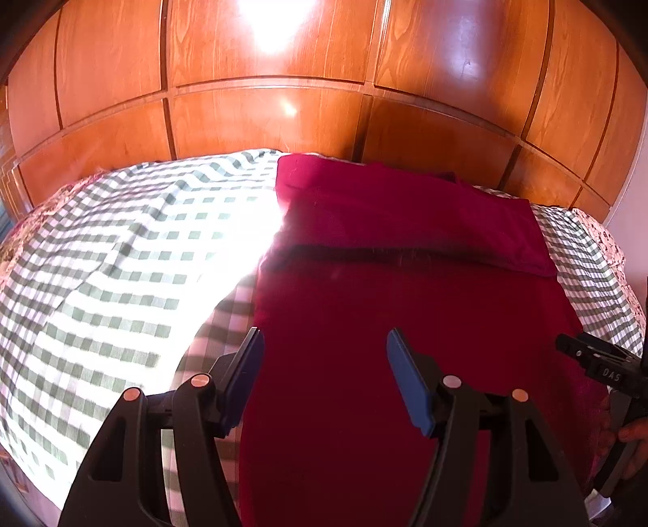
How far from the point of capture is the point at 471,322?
0.694ft

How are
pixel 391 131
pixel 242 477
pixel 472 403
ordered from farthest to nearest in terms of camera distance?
1. pixel 391 131
2. pixel 242 477
3. pixel 472 403

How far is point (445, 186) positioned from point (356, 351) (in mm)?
251

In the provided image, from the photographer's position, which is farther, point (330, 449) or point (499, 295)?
point (499, 295)

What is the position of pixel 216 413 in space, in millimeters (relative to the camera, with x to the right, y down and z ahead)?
(-33, 43, 64)

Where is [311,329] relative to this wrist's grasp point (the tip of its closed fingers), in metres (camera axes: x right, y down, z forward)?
(-0.009, 0.008, 0.060)

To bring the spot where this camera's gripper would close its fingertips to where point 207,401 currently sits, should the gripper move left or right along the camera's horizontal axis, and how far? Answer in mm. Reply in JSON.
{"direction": "left", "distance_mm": 37}

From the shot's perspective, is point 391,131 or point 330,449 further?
point 391,131

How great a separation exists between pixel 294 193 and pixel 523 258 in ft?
1.045

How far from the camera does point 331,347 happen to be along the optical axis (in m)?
0.183

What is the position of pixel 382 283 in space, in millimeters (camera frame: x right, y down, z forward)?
(55, 9, 229)

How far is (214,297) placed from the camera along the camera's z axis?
0.669 feet

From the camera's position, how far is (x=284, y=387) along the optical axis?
0.519 ft

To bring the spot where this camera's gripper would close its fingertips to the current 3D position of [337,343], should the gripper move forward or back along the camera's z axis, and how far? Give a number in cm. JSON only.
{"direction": "forward", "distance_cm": 5.5}

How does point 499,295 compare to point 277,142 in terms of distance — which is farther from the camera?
point 277,142

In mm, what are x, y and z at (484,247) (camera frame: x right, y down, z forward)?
(195, -33, 259)

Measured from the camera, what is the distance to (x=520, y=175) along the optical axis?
0.477 meters

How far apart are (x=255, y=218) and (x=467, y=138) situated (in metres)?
0.479

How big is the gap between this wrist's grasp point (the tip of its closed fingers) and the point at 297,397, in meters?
0.057

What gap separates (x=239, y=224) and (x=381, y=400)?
0.732 feet

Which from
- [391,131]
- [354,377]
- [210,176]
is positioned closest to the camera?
[354,377]

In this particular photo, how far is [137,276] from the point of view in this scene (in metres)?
0.207

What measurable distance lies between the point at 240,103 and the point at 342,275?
0.392 m

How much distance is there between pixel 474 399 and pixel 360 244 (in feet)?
0.613

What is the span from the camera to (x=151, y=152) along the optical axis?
0.409 meters

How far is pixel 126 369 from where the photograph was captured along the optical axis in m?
0.146

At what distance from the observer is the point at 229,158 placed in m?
0.350
